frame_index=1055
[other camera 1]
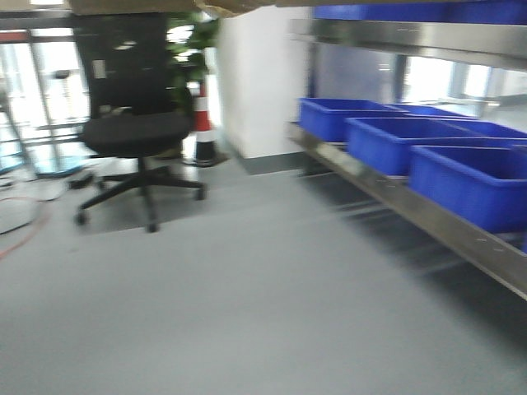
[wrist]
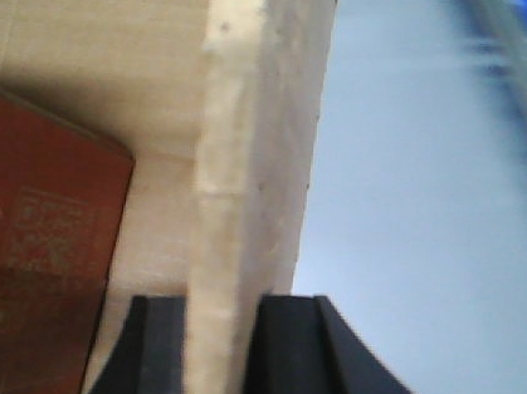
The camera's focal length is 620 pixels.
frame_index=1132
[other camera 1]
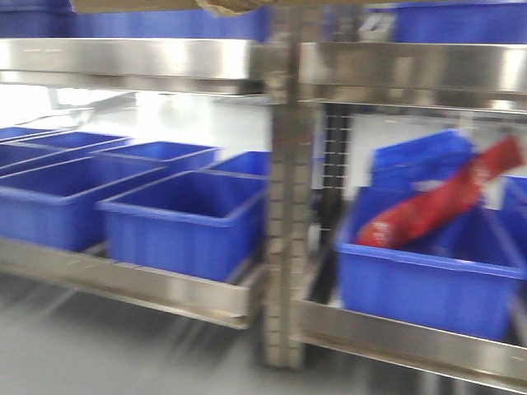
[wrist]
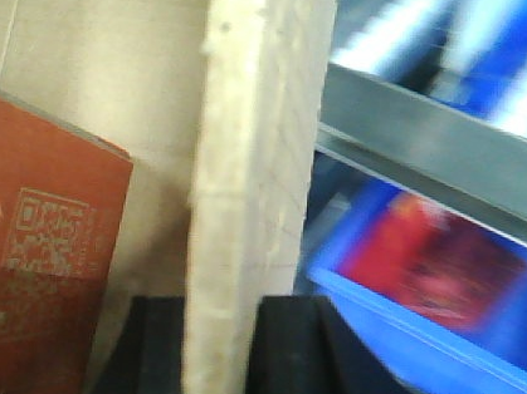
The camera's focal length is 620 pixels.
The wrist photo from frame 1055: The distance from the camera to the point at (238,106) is 0.075 m.
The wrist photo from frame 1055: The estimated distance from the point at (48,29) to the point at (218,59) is 0.228 m.
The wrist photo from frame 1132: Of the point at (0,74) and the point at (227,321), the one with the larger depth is the point at (0,74).
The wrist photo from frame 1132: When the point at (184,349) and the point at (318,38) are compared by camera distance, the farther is the point at (318,38).
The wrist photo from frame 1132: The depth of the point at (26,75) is 0.276 m.
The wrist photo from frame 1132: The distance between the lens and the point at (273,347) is 0.090 m.
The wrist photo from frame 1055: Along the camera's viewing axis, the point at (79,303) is 0.223 m out.
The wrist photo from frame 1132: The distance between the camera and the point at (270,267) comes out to 0.113 m.
